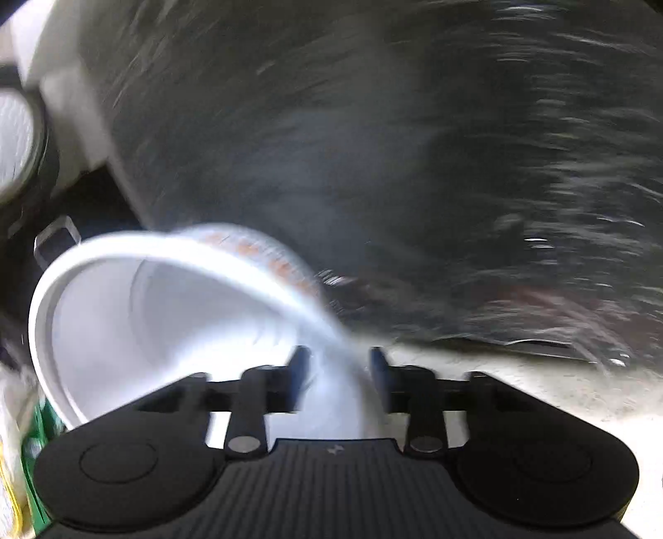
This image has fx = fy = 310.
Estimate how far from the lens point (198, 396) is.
73 millimeters

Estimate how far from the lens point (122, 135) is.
180 millimeters

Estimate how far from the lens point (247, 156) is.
148 millimeters

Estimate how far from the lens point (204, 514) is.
34 millimeters

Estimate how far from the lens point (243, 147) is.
145 millimeters

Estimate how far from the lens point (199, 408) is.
67 millimeters

